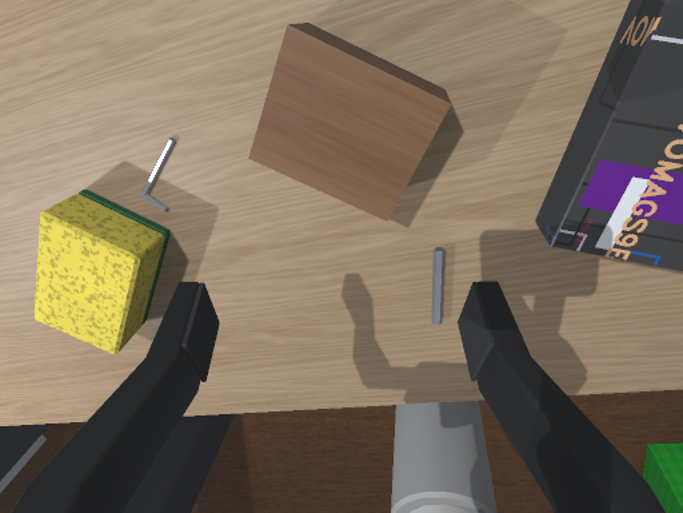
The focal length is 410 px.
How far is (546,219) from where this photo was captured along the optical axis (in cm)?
20.3

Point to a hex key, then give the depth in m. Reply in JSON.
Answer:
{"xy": [155, 174], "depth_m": 0.235}

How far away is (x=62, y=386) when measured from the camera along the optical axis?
1.188 ft

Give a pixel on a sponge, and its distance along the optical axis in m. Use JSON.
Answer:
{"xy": [96, 269], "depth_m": 0.234}

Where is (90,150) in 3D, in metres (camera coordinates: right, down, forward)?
(-0.147, -0.062, 0.237)

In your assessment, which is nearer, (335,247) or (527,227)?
(527,227)

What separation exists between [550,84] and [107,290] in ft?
0.85

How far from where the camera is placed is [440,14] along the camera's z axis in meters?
0.18

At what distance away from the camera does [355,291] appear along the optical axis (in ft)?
0.85

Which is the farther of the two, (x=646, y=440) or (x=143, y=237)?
(x=646, y=440)

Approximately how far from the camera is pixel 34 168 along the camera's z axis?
249 mm

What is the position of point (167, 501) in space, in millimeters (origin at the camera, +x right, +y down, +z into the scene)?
(-503, 708, 1173)

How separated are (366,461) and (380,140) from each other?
5.699ft

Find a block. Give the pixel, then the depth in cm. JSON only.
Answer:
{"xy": [346, 120], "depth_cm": 17.1}

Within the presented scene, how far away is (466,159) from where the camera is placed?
206 mm

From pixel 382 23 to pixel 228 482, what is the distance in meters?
2.16

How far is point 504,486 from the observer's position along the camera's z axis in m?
1.61

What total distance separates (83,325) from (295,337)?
0.14 metres

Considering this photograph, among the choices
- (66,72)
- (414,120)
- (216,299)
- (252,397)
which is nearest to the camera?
(414,120)

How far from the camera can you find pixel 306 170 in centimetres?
18.4
